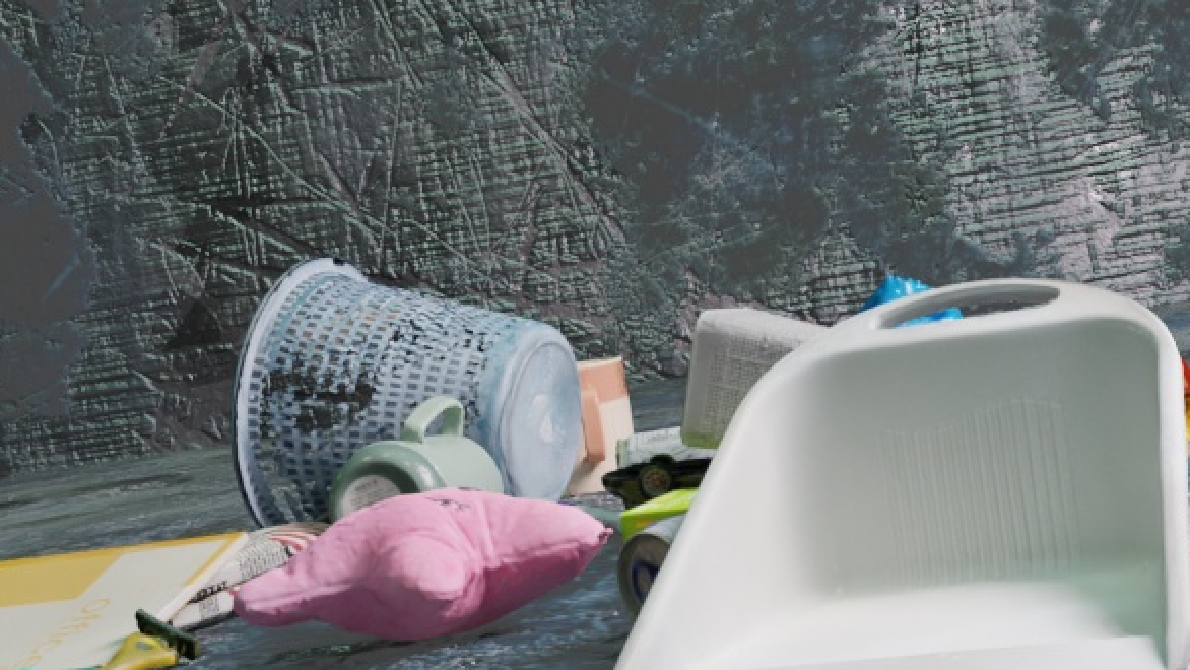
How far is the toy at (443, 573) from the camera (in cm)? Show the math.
Edge pixels: (233, 592), (605, 540)
Actual size ≈ 19.4 cm
Size in the image = √((605 − 233)² + (592 − 540)²) = 376 px
Focal length ≈ 1860 px
Depth = focal length × actual size / size in the image = 1860 × 19.4 / 376 = 96.0 cm
